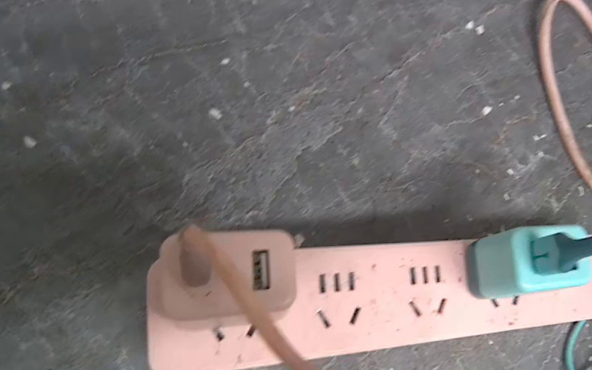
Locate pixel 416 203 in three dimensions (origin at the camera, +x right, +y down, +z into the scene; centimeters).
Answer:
(6.6, 0.9, 26.0)

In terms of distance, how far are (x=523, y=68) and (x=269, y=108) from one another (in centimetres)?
16.3

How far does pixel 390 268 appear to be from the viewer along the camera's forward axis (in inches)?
8.62

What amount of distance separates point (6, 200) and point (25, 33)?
69 mm

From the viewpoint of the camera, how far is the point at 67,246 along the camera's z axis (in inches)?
9.20

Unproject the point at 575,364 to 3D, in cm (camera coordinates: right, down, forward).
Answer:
(15.9, 9.7, 24.5)

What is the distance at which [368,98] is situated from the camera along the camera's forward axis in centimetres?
27.4

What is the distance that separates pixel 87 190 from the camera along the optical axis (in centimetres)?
24.1

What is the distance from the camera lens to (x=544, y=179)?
0.908 ft

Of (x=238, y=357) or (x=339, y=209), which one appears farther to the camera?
(x=339, y=209)

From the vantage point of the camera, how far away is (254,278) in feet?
0.550

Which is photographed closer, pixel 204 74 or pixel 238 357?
pixel 238 357

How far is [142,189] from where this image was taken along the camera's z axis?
24.4 centimetres

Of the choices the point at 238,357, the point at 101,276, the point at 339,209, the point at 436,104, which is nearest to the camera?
the point at 238,357

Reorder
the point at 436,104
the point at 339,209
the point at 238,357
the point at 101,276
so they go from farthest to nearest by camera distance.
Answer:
the point at 436,104 > the point at 339,209 > the point at 101,276 > the point at 238,357

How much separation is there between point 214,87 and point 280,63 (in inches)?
1.37

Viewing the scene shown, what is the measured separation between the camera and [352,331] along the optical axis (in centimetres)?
20.9

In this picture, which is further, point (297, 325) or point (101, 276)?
point (101, 276)

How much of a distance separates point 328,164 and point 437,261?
75mm

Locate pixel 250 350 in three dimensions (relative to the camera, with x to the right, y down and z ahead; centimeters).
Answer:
(-1.6, 6.2, 20.3)

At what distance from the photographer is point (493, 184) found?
27.1cm

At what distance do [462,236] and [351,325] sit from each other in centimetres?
8.9

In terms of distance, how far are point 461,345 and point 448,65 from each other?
15.4 cm
